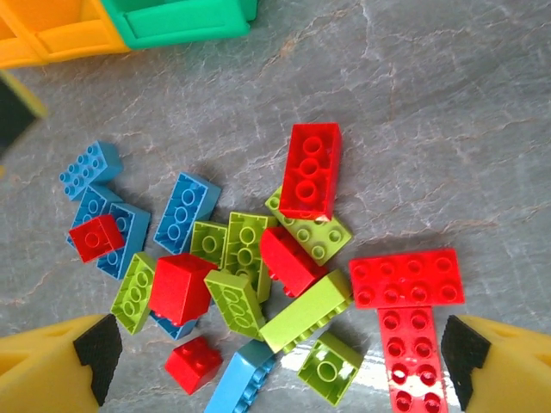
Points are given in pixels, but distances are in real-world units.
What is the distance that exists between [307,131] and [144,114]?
181 mm

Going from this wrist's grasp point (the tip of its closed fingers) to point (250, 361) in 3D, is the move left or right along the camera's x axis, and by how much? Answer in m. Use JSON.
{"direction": "left", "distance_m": 0.020}

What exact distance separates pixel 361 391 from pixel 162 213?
0.220 metres

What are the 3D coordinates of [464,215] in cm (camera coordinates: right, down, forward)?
(11.6, 0.7, 20.9)

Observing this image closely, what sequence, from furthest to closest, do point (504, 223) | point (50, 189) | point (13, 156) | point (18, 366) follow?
point (13, 156), point (50, 189), point (504, 223), point (18, 366)

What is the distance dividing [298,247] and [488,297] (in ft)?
0.399

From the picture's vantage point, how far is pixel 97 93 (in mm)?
355

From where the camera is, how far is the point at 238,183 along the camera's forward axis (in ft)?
0.914

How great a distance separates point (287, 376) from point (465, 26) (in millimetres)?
273

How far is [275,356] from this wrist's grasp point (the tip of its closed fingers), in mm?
186

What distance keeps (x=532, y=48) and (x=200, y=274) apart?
0.827ft

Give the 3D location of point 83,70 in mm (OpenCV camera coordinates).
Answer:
(-215, -147, 367)

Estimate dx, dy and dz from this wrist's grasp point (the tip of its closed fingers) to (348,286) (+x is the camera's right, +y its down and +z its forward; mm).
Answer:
(46, 21, 133)

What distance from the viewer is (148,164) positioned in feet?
1.055

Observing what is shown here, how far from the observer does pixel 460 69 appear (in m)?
0.213

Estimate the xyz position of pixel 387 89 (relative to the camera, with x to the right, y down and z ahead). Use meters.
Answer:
(0.075, -0.079, 0.231)

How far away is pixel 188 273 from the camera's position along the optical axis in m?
0.228

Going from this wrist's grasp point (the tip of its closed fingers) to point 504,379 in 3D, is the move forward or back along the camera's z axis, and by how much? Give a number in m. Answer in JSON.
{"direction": "back", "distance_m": 0.024}

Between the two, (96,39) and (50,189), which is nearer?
(96,39)

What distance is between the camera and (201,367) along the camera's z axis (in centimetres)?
25.9

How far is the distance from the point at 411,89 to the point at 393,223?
9.1 cm

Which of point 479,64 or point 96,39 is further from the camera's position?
point 96,39

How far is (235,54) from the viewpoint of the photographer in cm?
28.4

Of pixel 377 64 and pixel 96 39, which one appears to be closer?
pixel 377 64

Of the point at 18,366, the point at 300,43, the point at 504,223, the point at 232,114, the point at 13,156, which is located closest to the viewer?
the point at 18,366

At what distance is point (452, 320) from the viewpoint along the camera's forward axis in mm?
90

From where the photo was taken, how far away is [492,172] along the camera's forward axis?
0.203m
